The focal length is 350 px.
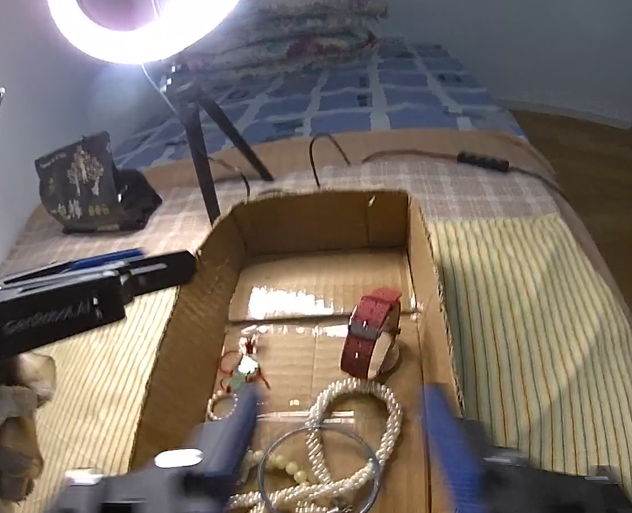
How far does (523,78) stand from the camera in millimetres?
1287

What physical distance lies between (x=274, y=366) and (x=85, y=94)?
94.7 cm

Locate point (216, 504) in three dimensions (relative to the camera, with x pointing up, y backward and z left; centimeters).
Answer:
(-5.2, -6.0, 2.3)

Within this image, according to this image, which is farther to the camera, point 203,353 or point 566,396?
point 203,353

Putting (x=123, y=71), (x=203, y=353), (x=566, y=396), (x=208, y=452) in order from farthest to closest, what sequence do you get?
(x=123, y=71)
(x=203, y=353)
(x=566, y=396)
(x=208, y=452)

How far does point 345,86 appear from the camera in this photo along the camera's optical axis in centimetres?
81.2

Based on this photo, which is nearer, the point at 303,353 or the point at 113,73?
the point at 303,353

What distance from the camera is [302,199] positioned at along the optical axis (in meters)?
0.301

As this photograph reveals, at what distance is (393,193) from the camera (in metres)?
0.282

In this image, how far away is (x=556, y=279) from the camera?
25.3 cm

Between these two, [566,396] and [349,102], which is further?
[349,102]

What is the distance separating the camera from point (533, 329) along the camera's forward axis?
0.745 ft

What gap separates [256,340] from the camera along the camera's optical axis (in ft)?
0.883

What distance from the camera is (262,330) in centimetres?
27.4

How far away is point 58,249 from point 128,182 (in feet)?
0.655

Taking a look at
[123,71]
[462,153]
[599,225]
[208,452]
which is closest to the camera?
[208,452]

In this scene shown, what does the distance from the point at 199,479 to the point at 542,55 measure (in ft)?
6.019

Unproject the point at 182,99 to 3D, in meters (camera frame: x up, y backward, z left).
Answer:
(0.183, -0.355, 0.155)

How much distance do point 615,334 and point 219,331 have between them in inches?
12.88

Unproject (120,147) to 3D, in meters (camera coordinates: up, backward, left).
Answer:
(0.326, -0.861, 0.562)

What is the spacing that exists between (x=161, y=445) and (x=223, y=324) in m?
0.121

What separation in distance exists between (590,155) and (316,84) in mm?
1104

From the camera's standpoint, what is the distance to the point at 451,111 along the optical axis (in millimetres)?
609
